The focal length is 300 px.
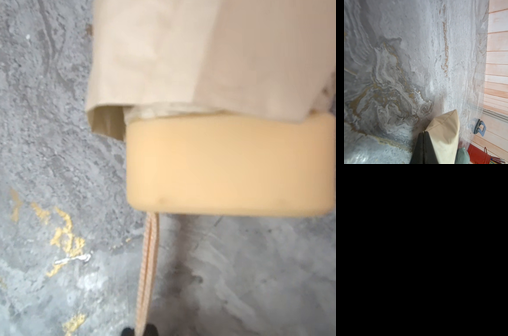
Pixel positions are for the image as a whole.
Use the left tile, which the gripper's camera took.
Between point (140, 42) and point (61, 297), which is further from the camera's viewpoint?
point (61, 297)

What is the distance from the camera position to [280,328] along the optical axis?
92 millimetres

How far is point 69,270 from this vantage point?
10.6cm

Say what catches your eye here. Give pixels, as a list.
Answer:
- beige umbrella (230, 163)

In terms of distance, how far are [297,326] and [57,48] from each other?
0.404ft

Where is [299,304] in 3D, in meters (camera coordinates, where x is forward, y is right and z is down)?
(0.092, 0.039, 0.038)

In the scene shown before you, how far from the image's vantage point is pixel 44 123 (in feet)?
0.37

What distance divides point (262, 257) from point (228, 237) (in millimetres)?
12

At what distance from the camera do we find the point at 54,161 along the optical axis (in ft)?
0.36

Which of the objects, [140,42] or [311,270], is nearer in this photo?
[140,42]

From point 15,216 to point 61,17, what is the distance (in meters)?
0.08

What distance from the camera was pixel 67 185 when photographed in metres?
0.11

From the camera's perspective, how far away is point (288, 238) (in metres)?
0.09

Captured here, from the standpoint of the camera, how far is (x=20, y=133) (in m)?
0.12

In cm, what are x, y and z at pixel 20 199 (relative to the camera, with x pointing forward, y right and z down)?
(11.2, -5.9, 1.2)

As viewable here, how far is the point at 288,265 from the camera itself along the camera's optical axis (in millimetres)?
93

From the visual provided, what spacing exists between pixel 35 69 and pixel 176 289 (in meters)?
0.10
